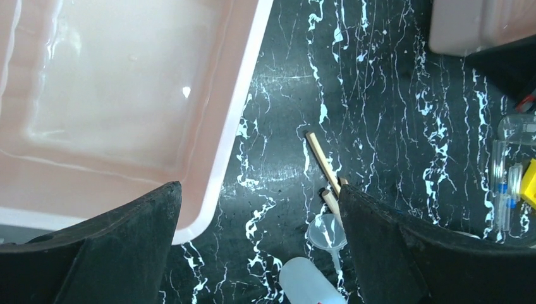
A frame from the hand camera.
From the fingertips, how far forward (along the gripper axis) is the bottle near (310, 285) in mm? No need to be exact. Number only.
14
How far off is the clamps near (322, 158) from the hand's fingertips in mm? No need to be exact. Number only.
259
Should the end effector go left or right so it's aligned with the bottle near (310, 285)?
right
How far ahead, along the approach direction, is the tray near (126, 95) from the gripper fingers in mm? No need to be exact. Number only.
170
